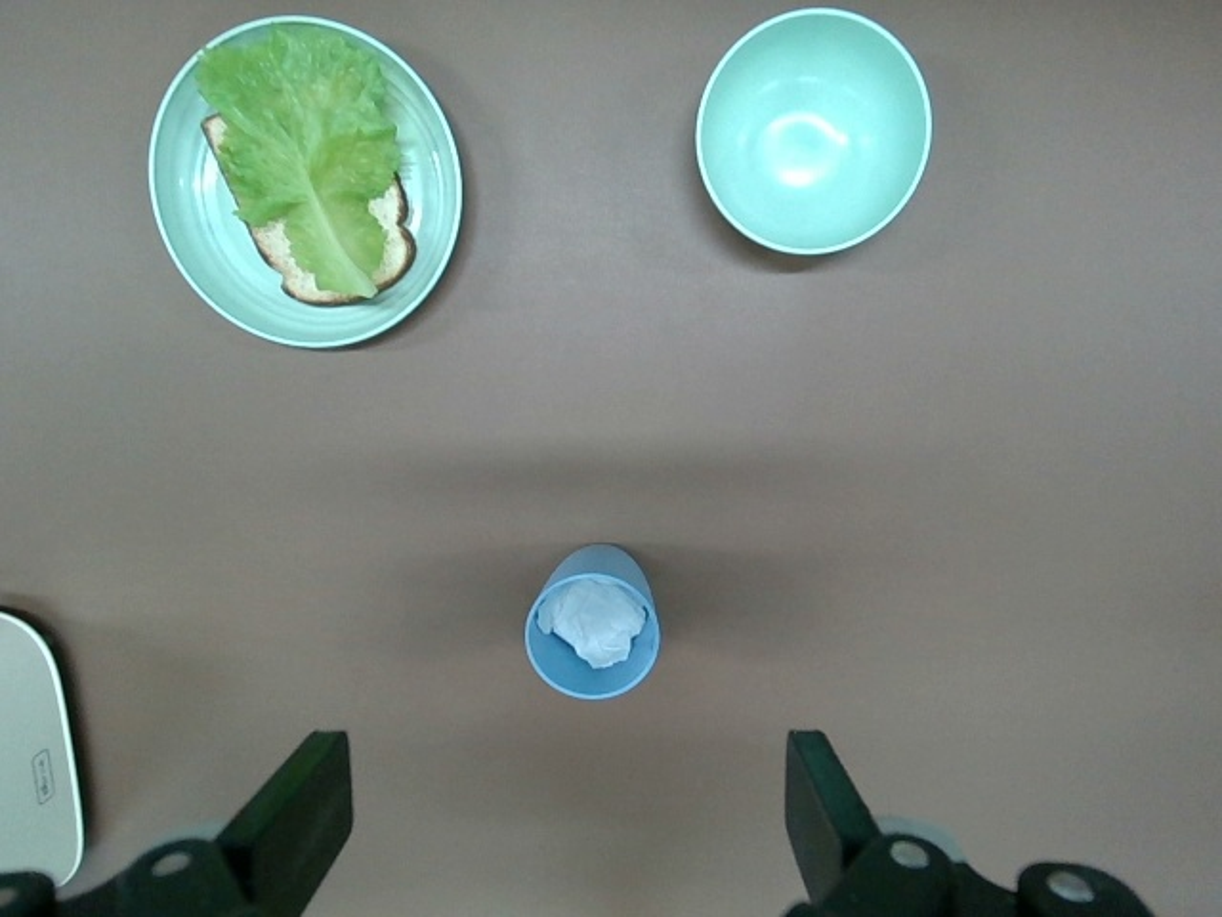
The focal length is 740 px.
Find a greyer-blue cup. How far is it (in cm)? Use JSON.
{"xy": [594, 681], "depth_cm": 47.0}
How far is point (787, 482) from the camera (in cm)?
51.6
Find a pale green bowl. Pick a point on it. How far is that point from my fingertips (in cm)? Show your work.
Where the fingertips would meet: pixel (570, 746), depth ≈ 16.4 cm
Pale green bowl: pixel (814, 132), depth ≈ 46.2 cm
Ahead = object depth - fingertip depth = 46.2 - 16.4 = 29.8 cm
Right of the fingertips ≈ 13.4 cm
Down from the fingertips ≈ -27.2 cm
Distance = sqrt(ahead^2 + right^2 + down^2) = sqrt(29.8^2 + 13.4^2 + (-27.2)^2) = 42.5 cm
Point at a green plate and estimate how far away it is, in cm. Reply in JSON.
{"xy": [193, 266], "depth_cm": 47.7}
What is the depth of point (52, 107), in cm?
48.1
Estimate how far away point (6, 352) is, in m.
0.51
